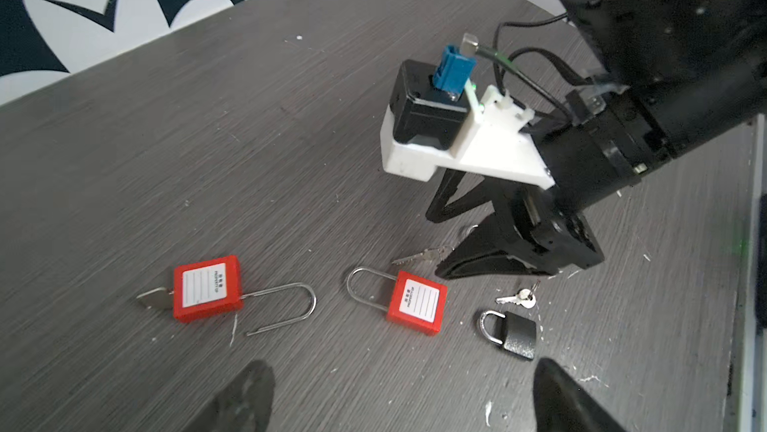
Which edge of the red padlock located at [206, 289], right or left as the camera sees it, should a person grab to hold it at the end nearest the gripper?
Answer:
right
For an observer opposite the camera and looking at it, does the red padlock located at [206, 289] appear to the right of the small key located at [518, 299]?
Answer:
yes
